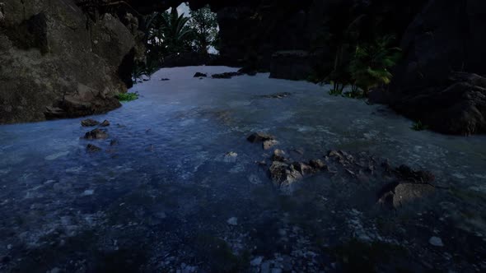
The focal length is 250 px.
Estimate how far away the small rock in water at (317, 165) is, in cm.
376.2
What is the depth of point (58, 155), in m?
4.215
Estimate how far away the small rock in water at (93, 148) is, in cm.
446.9
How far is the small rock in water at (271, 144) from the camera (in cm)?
471.1
